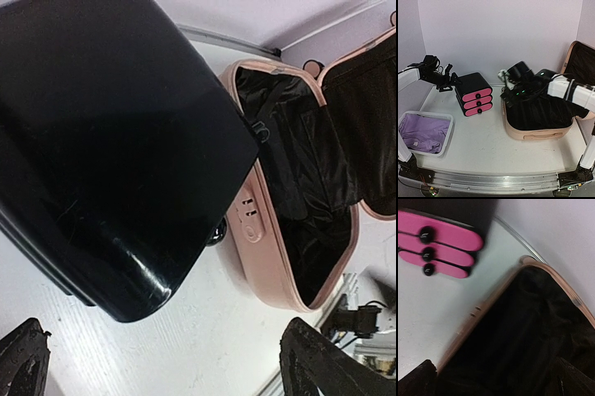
**Question:** Check: the luggage at column 252, row 215 lies to the left of the end effector? Return a boolean.
**Answer:** false

**Question:** The luggage at column 252, row 215 is how far from the camera? Roughly is fine. Write numbers in words.
**Answer:** thirty-six centimetres

